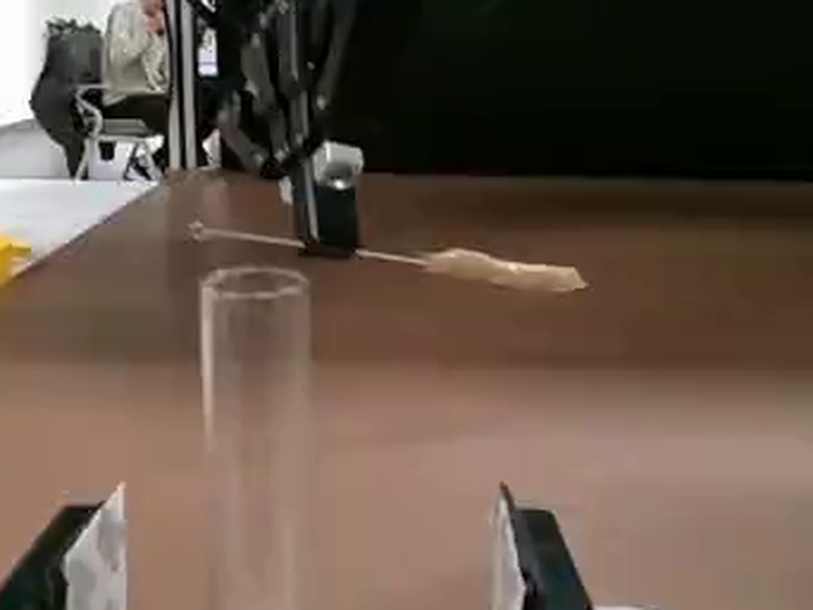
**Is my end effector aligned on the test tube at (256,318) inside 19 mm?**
no

